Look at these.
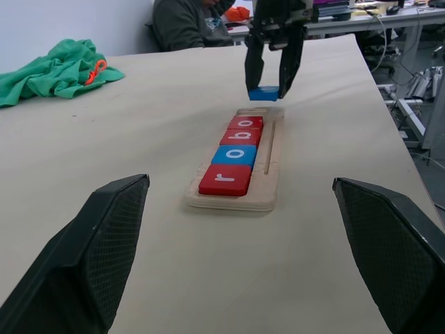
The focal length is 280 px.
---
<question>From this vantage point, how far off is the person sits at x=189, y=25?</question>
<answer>935 millimetres</answer>
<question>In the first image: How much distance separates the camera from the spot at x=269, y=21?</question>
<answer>280 millimetres</answer>
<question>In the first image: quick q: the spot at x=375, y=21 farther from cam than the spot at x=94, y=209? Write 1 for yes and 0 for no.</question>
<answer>1</answer>
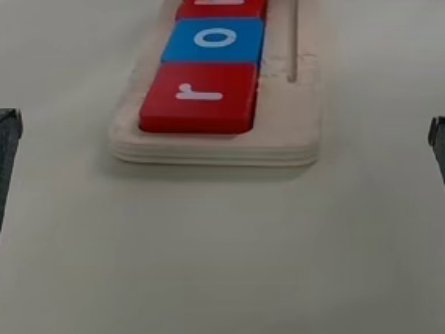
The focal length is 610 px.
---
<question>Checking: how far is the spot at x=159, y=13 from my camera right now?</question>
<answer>231 millimetres</answer>
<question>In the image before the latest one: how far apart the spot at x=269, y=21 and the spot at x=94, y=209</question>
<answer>280 millimetres</answer>
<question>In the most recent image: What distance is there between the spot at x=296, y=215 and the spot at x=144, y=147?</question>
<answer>46 millimetres</answer>
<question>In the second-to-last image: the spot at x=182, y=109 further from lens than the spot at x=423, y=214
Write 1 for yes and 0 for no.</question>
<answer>1</answer>
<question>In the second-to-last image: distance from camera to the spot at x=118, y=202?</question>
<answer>73 millimetres</answer>
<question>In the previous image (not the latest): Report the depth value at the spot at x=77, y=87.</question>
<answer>462 millimetres</answer>
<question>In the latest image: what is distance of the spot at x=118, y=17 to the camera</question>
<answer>243 millimetres</answer>
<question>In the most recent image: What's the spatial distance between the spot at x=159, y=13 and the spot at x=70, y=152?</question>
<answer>77 millimetres</answer>
